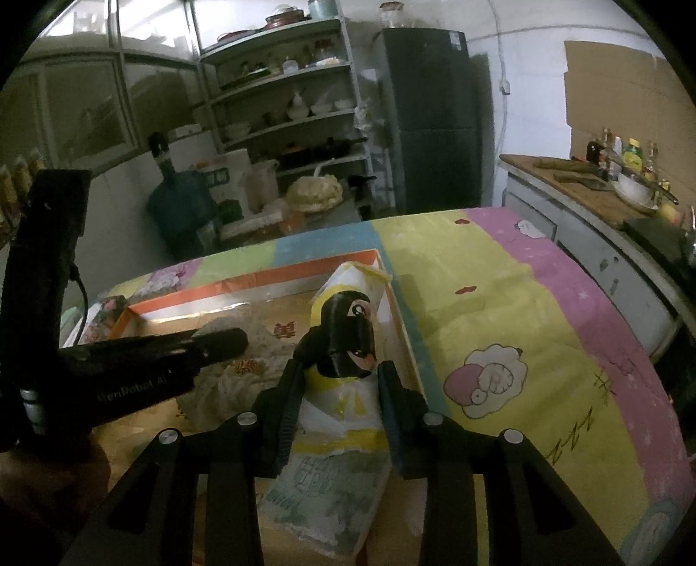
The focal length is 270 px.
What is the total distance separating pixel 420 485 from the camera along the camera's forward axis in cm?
10.7

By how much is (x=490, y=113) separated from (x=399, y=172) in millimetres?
844

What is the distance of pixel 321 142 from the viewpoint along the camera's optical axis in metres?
1.795

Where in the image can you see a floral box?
(109, 305)

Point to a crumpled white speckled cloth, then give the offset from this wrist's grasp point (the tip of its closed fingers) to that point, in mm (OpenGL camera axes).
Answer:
(226, 383), offset (-72, -17, -20)

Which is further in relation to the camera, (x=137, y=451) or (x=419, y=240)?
(x=419, y=240)

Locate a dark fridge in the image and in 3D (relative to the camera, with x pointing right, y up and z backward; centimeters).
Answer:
(431, 118), at (56.1, 113.1, -135.4)

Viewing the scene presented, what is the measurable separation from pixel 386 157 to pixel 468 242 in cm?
188.7

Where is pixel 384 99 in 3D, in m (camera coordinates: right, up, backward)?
(0.291, 1.374, -1.475)

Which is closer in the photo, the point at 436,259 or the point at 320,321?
the point at 320,321

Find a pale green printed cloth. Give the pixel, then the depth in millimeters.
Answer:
[322, 492], 97 millimeters

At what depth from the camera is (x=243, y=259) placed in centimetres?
34.0

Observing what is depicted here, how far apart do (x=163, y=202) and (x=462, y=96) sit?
179.1cm

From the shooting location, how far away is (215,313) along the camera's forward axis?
0.252m

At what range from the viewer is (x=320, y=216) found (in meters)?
1.094

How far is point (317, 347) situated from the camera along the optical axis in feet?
0.391

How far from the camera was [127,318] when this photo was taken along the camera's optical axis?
0.245m

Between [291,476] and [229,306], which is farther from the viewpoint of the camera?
[229,306]

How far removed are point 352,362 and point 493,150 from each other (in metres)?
2.106

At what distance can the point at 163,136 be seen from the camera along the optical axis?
0.694 metres

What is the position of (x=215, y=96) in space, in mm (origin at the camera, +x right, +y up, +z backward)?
(-879, 1395, -1313)
